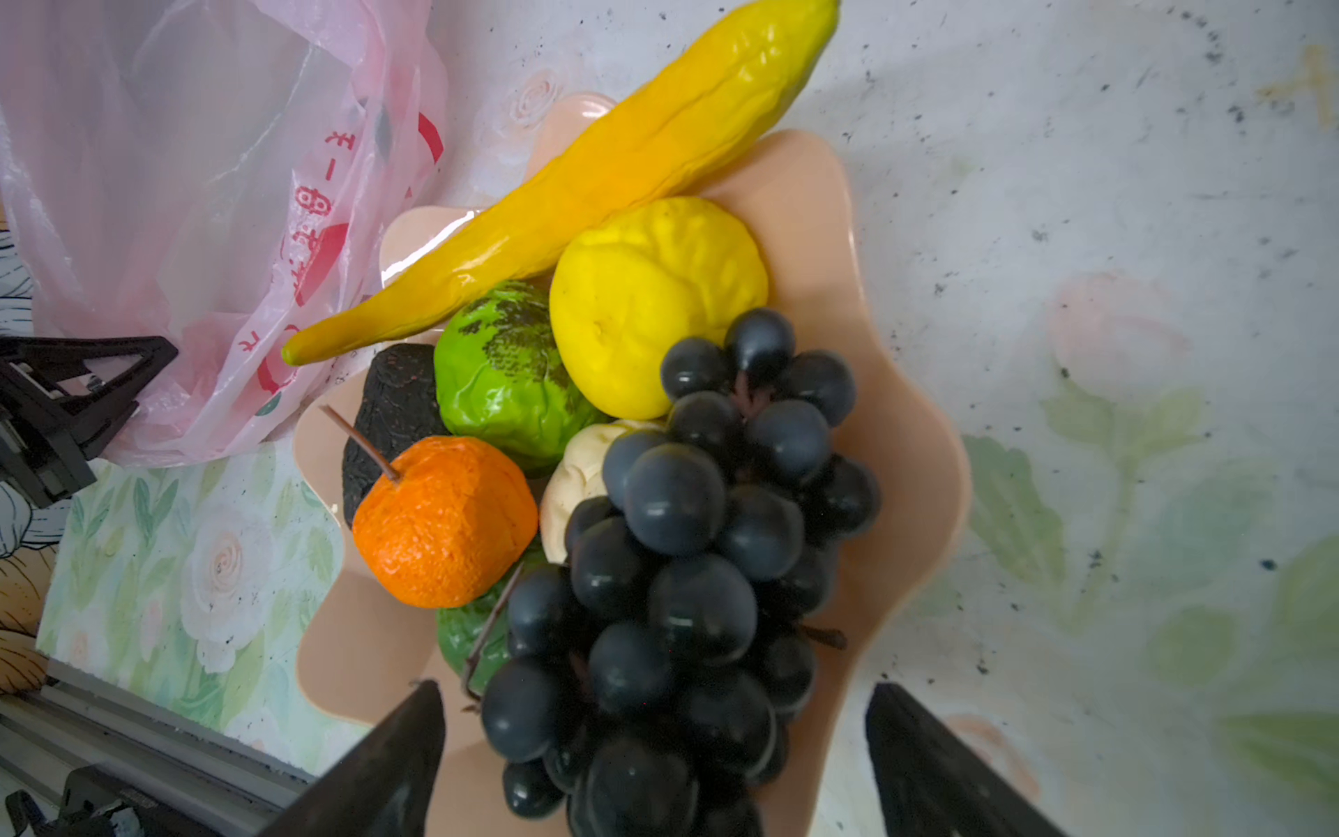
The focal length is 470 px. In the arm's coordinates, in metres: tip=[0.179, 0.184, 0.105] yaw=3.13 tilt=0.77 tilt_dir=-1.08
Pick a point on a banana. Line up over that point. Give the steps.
Banana: at (579, 182)
Spot straight below the gripper: (650, 712)
Error right in the picture: about -0.036 m
Error up in the picture: about 0.140 m
Picture right, in the arm's axes = (cos(yaw), sin(yaw)) = (cos(3.13), sin(3.13)) = (-1.000, 0.012)
Picture up, in the arm's axes = (-sin(yaw), cos(yaw)) = (-0.012, -1.000)
Move = error right * picture right + error up * picture up = -0.036 * (-1.000, 0.012) + 0.140 * (-0.012, -1.000) = (0.034, -0.140) m
New position = tip + move = (0.179, 0.184) + (0.034, -0.140) = (0.213, 0.044) m
Length of the move = sqrt(0.034^2 + (-0.140)^2) = 0.144 m
Lined up to begin with (within 0.02 m)? 0.144 >= 0.02, so no
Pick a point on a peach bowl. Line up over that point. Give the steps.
Peach bowl: at (905, 448)
Spot straight below the gripper: (650, 712)
Error right in the picture: about 0.052 m
Error up in the picture: about 0.053 m
Picture right, in the arm's axes = (cos(yaw), sin(yaw)) = (cos(3.13), sin(3.13)) = (-1.000, 0.012)
Picture up, in the arm's axes = (-sin(yaw), cos(yaw)) = (-0.012, -1.000)
Move = error right * picture right + error up * picture up = 0.052 * (-1.000, 0.012) + 0.053 * (-0.012, -1.000) = (-0.053, -0.052) m
New position = tip + move = (0.179, 0.184) + (-0.053, -0.052) = (0.126, 0.132) m
Length of the move = sqrt((-0.053)^2 + (-0.052)^2) = 0.074 m
Lined up to begin with (within 0.02 m)? 0.074 >= 0.02, so no
